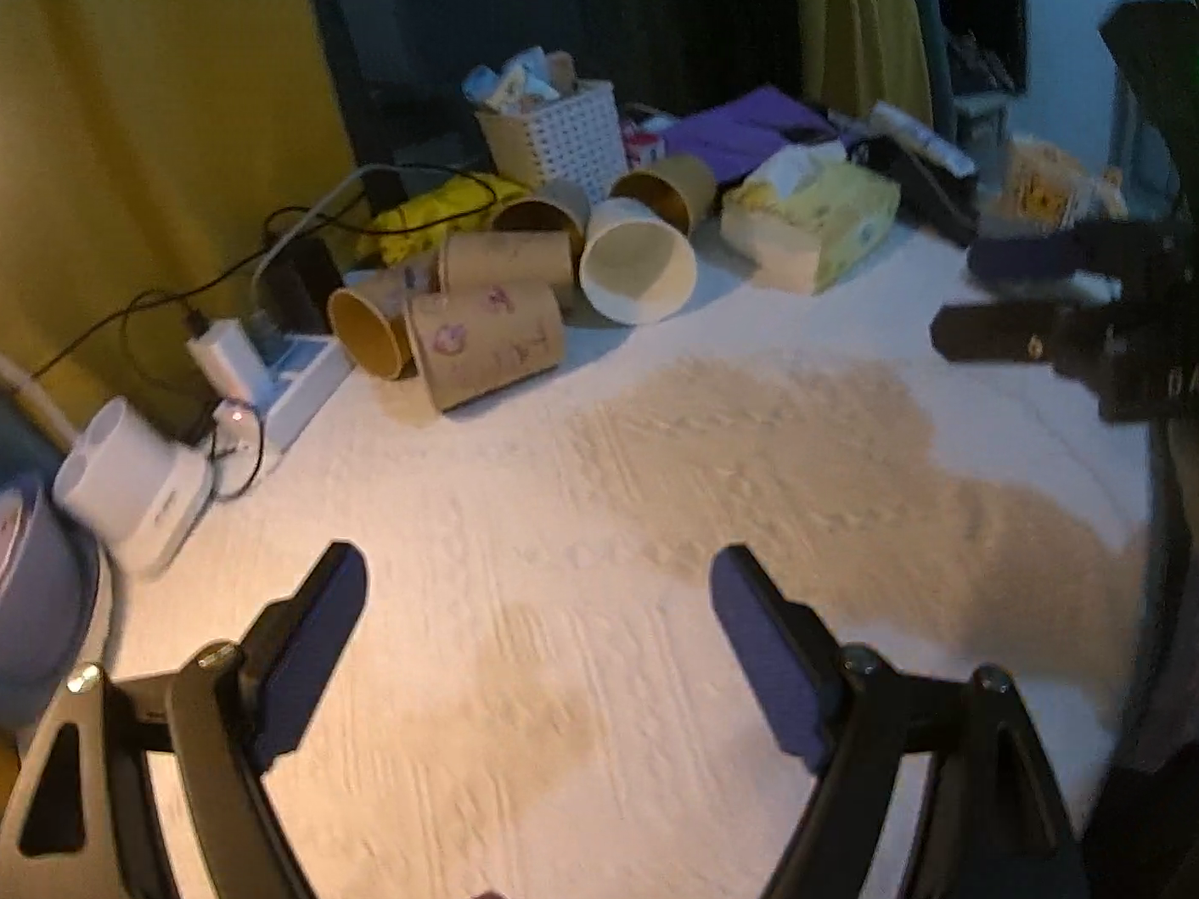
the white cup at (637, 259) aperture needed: 75 mm
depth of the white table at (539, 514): 253 mm
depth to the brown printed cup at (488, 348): 286 mm
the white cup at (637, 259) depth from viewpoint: 320 mm
